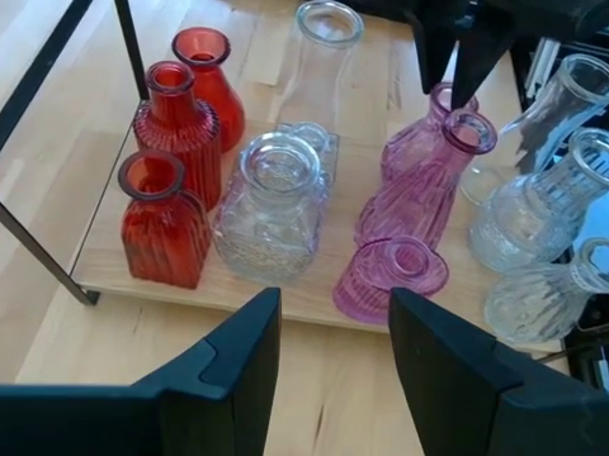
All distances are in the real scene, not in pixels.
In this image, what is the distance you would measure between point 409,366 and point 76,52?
1.793 ft

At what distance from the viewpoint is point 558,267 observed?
0.291m

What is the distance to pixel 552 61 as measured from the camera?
1.878 ft

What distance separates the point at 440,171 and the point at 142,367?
0.903 feet

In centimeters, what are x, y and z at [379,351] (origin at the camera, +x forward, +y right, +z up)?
(36.6, 6.7, -11.0)

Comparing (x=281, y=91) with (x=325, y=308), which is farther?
(x=281, y=91)

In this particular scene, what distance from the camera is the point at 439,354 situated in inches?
2.98

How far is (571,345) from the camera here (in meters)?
0.396

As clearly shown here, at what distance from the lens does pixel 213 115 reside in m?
0.290

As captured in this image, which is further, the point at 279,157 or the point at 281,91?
the point at 281,91

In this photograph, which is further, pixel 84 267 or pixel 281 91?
pixel 281 91

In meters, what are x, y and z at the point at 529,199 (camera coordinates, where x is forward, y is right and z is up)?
(0.315, 0.171, 0.022)

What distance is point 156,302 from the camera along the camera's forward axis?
1.165 feet

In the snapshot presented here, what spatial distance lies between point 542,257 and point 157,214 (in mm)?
291

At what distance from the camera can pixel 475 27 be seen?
0.842 ft

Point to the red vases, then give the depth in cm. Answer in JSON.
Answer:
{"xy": [168, 190], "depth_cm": 23.1}

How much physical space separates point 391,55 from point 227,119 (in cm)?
33.8

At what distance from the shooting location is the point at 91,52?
0.487 metres

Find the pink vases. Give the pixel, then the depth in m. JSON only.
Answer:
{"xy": [395, 274], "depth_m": 0.275}
